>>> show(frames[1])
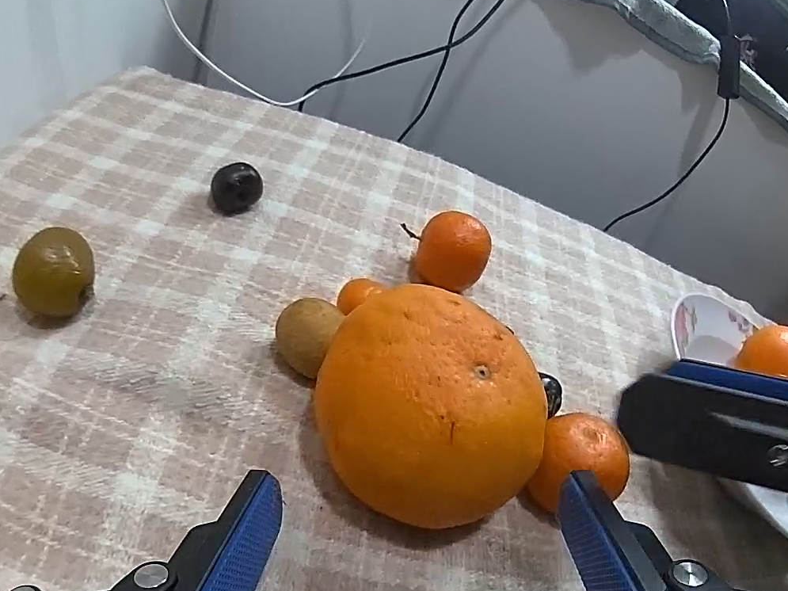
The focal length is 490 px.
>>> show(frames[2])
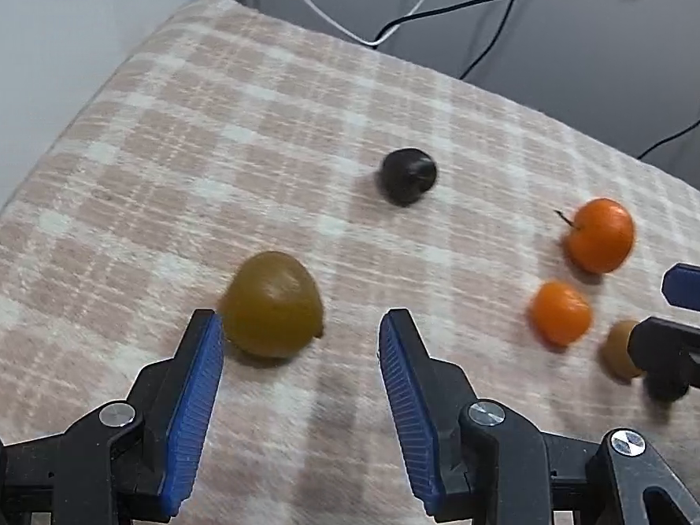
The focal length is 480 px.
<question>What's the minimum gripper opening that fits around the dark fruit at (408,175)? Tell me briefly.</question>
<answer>Somewhere near 2.7cm.</answer>
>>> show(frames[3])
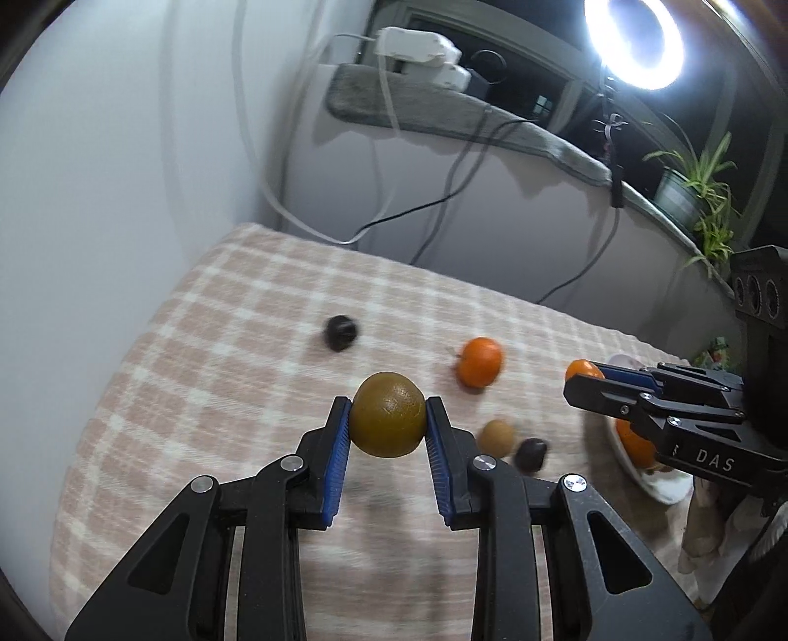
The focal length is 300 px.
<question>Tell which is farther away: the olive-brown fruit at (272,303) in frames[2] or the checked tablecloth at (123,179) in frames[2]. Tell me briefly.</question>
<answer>The checked tablecloth is farther.</answer>
